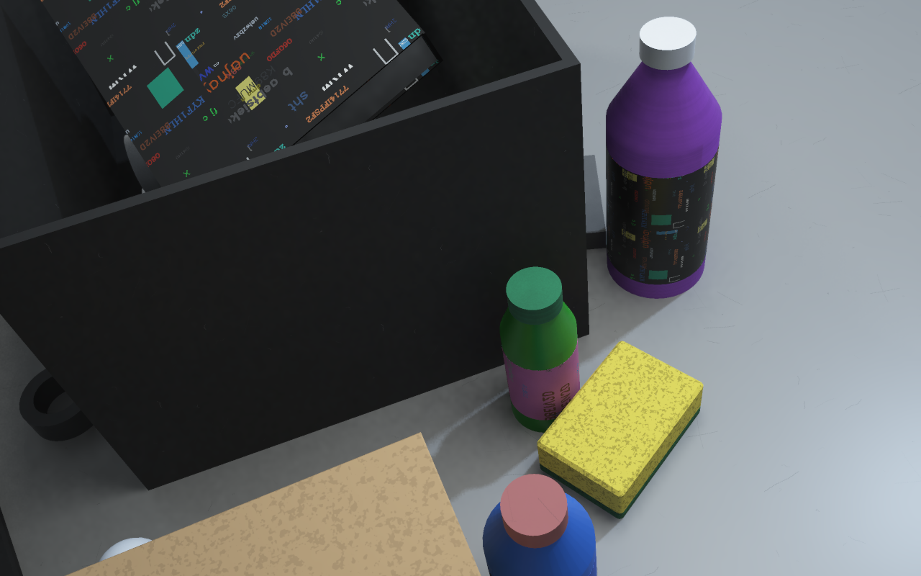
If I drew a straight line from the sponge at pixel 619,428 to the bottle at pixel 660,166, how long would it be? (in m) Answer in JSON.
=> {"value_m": 0.152}
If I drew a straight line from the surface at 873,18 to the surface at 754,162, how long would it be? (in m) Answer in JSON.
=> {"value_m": 0.208}
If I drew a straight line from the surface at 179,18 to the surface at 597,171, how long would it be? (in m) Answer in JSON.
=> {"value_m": 0.328}
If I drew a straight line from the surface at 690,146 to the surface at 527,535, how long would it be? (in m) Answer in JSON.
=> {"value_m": 0.244}
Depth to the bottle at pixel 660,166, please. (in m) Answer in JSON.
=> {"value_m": 0.527}
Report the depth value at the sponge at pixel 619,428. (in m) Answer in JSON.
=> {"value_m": 0.526}
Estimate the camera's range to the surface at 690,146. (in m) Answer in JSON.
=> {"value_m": 0.519}
